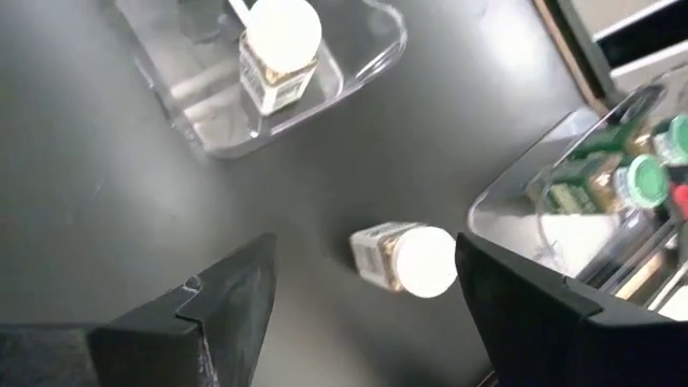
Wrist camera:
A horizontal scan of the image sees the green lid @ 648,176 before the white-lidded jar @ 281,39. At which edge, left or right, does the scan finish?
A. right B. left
B
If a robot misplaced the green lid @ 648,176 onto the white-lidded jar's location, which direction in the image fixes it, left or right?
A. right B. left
A
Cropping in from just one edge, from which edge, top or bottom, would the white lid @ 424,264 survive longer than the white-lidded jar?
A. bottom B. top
B
